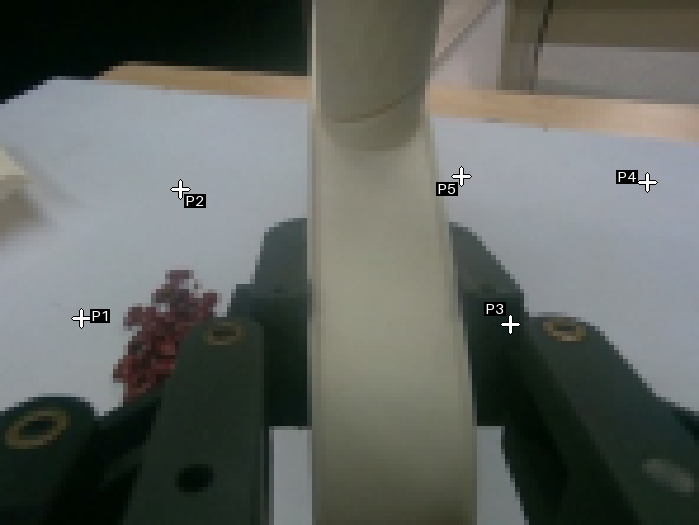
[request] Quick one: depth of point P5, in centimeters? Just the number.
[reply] 33.7
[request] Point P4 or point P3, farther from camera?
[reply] point P4
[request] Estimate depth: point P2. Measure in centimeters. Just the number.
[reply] 36.6
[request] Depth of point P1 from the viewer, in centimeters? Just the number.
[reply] 27.4
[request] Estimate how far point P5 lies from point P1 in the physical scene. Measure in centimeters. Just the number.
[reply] 26.3
